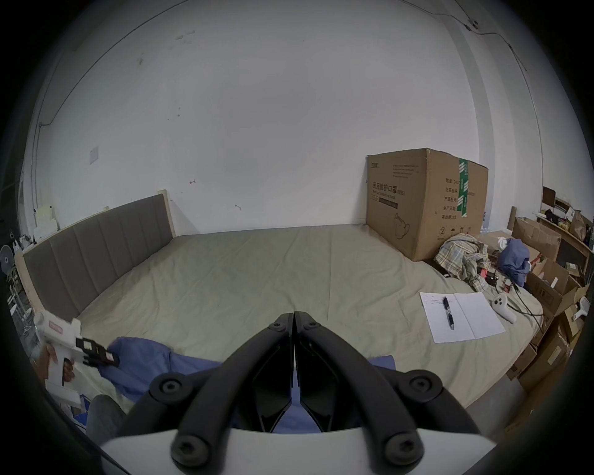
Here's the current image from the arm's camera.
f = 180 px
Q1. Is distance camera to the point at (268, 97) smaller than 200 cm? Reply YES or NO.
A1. YES

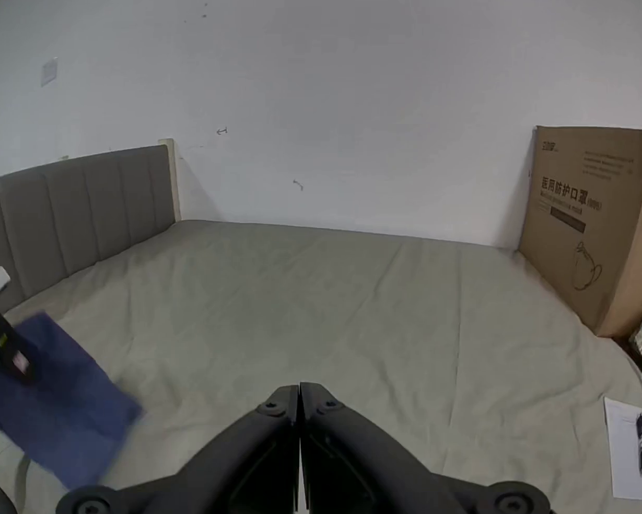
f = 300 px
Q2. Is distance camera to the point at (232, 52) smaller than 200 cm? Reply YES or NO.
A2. YES

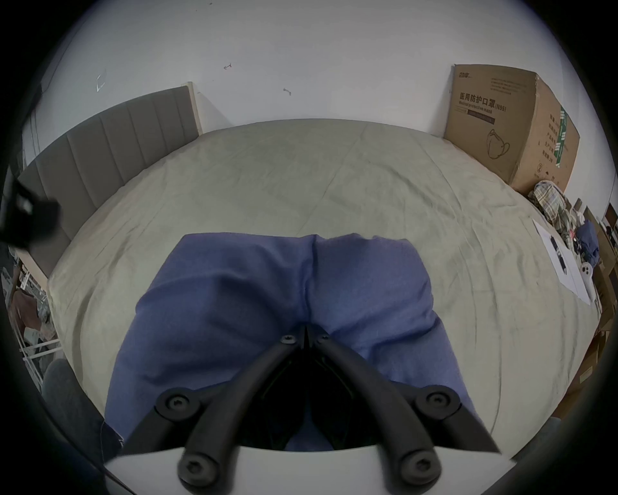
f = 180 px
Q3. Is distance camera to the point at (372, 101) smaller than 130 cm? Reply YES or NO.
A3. YES

